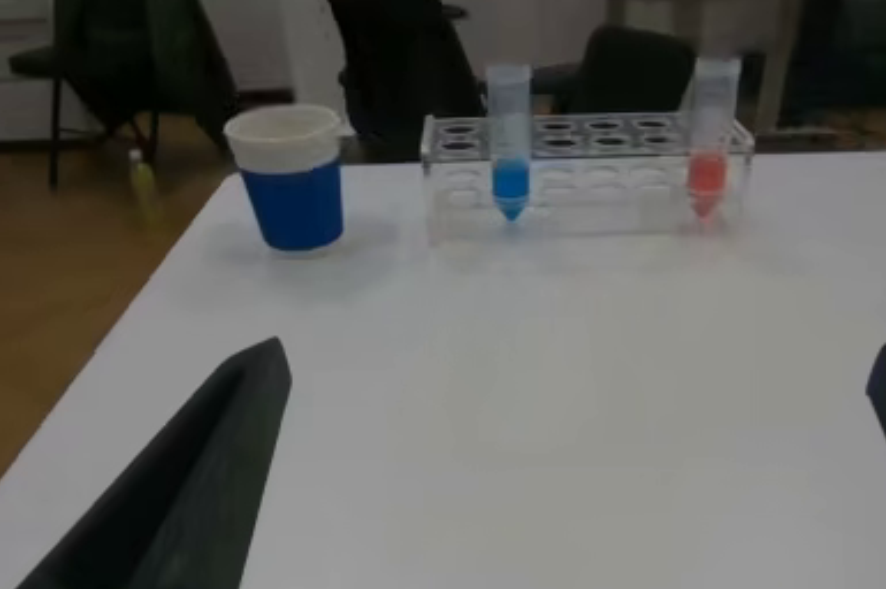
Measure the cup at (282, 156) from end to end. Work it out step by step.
Real size ≈ 10.3 cm
Edges: (281, 107), (285, 249)
Size in pixels = √((285 − 281)² + (249 − 107)²) = 142 px
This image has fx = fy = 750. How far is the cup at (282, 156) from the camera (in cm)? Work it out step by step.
Depth = focal length × real size ÷ size in pixels = 750 × 10.3 ÷ 142 = 54.4 cm
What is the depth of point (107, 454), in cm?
38.0
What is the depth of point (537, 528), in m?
0.34
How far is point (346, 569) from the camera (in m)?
0.32
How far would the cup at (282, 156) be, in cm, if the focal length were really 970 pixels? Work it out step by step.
Depth = focal length × real size ÷ size in pixels = 970 × 10.3 ÷ 142 = 70.4 cm
